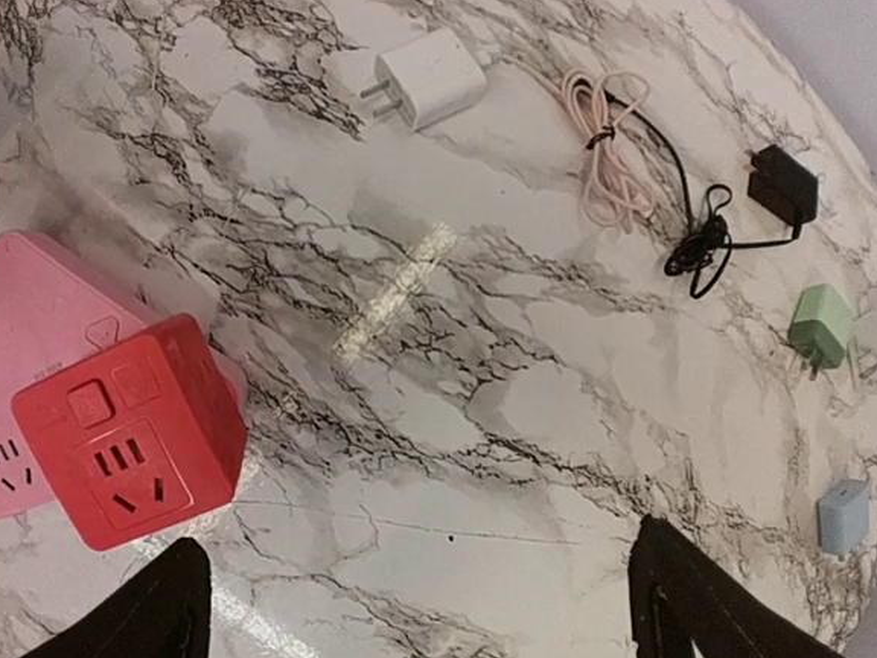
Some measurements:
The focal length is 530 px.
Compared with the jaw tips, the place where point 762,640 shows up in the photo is lower.
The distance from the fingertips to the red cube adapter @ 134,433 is 3.8 inches.
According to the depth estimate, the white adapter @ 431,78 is 9.5 inches from the camera.
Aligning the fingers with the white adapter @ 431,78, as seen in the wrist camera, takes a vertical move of 3.2 inches up.
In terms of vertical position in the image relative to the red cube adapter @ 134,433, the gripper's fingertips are further down.
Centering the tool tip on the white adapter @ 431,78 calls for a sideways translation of 0.5 inches right.
